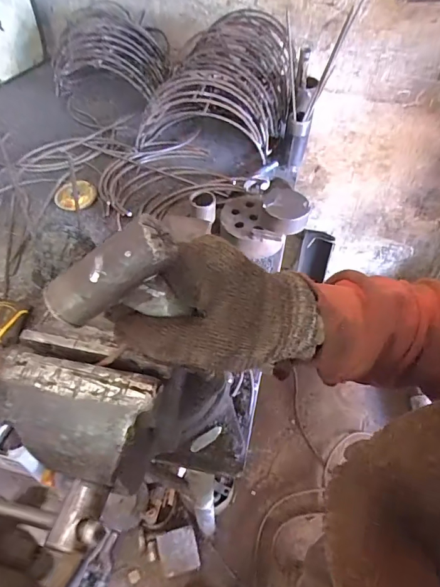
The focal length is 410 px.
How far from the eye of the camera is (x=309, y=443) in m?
1.330

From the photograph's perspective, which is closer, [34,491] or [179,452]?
[34,491]

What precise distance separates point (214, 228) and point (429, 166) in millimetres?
715

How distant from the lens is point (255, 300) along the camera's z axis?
0.255 meters

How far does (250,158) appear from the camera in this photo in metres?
0.832

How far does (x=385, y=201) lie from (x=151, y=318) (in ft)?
3.639

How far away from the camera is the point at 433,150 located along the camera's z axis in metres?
1.035

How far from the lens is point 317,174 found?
1167 millimetres

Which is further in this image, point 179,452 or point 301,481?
point 301,481

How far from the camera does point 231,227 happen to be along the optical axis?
2.106 feet

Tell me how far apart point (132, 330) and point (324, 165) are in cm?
102.5

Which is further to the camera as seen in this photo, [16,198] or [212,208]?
[16,198]

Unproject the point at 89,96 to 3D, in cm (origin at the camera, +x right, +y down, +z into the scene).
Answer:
(-28.1, -42.6, 88.7)

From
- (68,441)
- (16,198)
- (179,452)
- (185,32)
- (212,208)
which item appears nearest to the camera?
(68,441)

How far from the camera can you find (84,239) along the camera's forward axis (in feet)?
1.827

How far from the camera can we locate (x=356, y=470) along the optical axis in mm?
260

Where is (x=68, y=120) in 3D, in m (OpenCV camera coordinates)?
(-0.319, -0.364, 0.863)

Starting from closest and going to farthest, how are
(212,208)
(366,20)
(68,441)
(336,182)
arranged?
(68,441) → (212,208) → (366,20) → (336,182)

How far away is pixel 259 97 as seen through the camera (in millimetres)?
749

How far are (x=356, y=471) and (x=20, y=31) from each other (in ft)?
3.454

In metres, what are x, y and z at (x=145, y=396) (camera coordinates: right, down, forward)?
(-0.053, 0.073, 0.293)

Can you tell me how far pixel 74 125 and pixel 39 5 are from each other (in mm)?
316

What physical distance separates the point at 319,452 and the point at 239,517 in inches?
12.82
